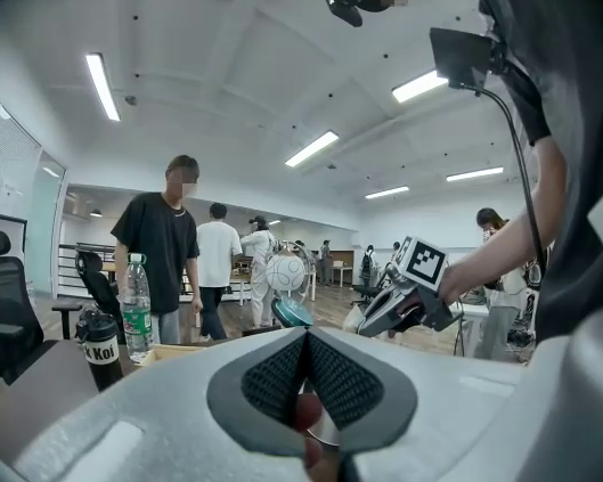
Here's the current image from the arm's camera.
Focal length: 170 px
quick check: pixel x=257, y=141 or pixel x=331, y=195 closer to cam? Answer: Pixel x=257, y=141.
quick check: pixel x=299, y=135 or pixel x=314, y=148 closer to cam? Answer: Pixel x=314, y=148.
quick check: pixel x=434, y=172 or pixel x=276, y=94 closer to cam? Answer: Pixel x=276, y=94.
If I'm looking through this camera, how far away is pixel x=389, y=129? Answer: Approximately 267 centimeters.
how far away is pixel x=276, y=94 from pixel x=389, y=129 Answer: Approximately 212 centimeters.
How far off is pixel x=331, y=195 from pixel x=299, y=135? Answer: Approximately 246 centimeters.
